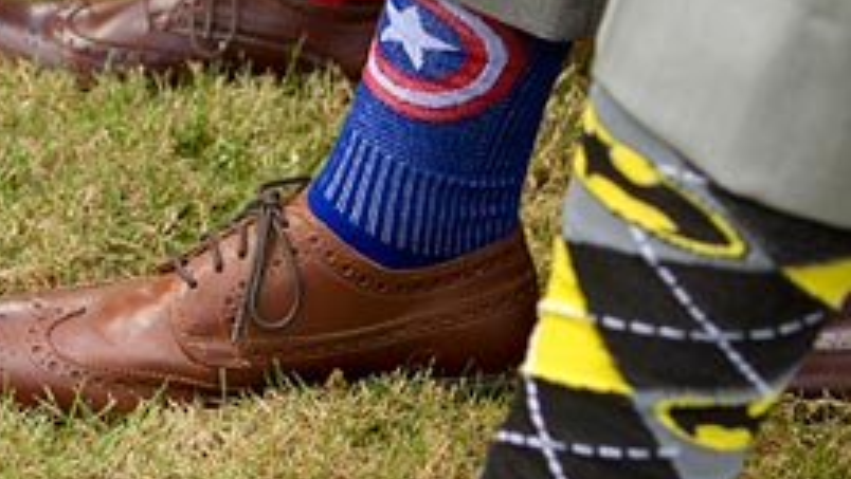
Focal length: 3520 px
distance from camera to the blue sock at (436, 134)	5 ft
